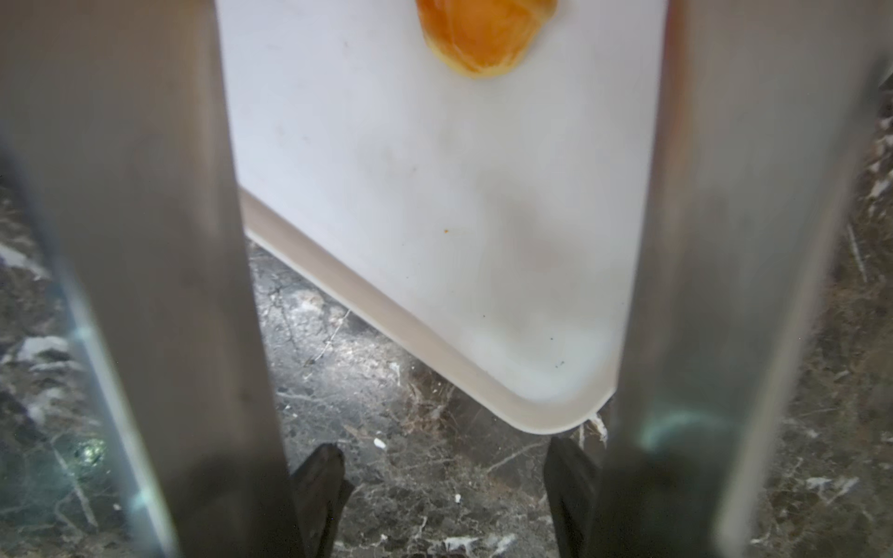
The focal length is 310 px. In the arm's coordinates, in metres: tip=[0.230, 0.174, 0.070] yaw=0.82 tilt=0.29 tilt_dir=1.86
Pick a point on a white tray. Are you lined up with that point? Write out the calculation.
White tray: at (451, 196)
Where the gripper would land: (429, 362)
Gap right in the image ≈ 0.010 m
Gap up in the image ≈ 0.073 m
Image right, in the arm's axes = (cos(yaw), sin(yaw)) = (cos(0.82), sin(0.82)) = (0.682, 0.731)
Image up, in the arm's axes = (-sin(yaw), cos(yaw)) = (-0.731, 0.682)
Move = gap right × image right + gap up × image up = 0.010 × (0.682, 0.731) + 0.073 × (-0.731, 0.682) = (-0.047, 0.057) m
New position = tip + move = (0.230, 0.174) + (-0.047, 0.057) = (0.183, 0.231) m
Length of the move = √((-0.047)² + 0.057²) = 0.074 m
Lined up (within 0.02 m)? 0.074 ≥ 0.02, so no
